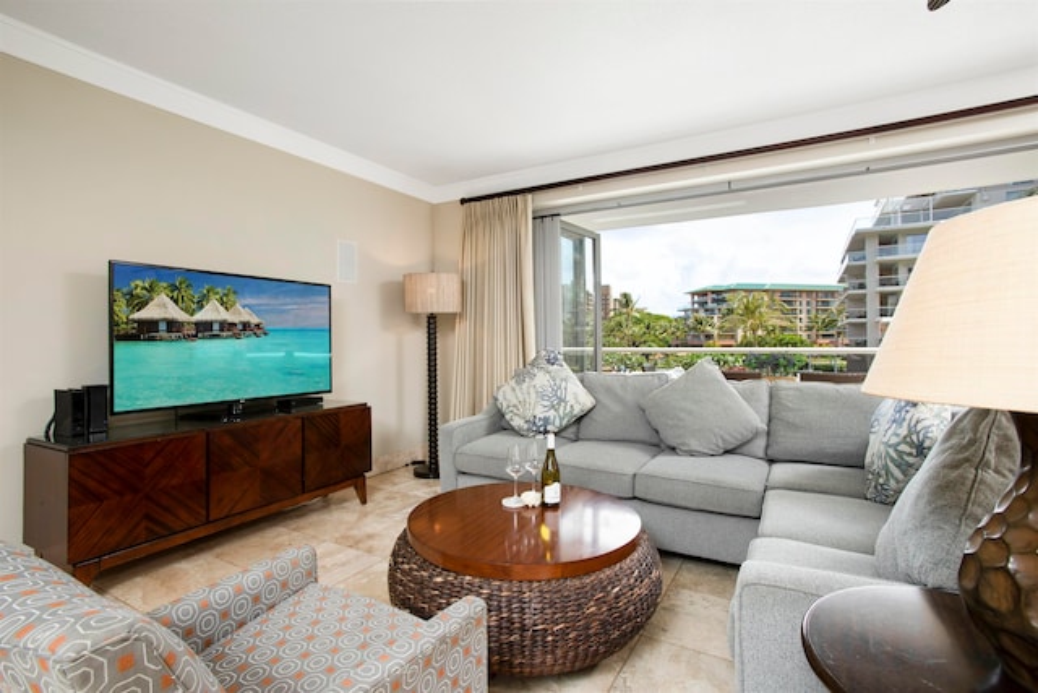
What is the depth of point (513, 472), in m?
2.24
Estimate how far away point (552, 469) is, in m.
2.17
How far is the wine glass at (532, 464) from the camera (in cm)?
224.8
